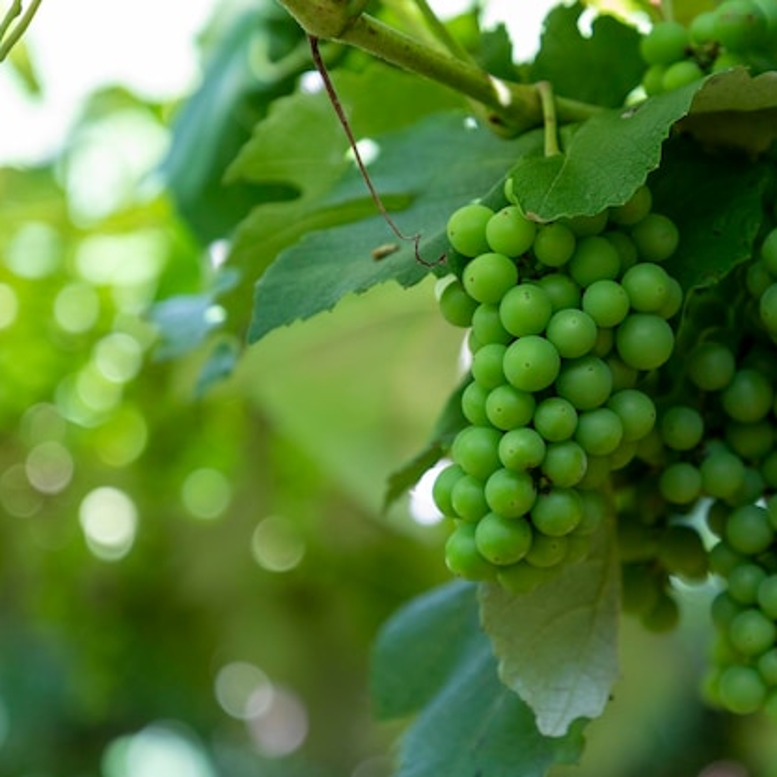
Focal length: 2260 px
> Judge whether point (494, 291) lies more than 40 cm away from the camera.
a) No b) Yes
b
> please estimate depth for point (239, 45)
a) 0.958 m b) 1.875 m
a
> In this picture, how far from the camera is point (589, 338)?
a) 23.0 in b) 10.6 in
a
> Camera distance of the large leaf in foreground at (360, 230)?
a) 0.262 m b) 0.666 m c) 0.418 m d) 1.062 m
b
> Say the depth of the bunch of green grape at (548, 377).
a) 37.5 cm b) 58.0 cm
b
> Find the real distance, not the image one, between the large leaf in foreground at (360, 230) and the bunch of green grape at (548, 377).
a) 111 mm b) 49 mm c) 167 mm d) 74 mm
a
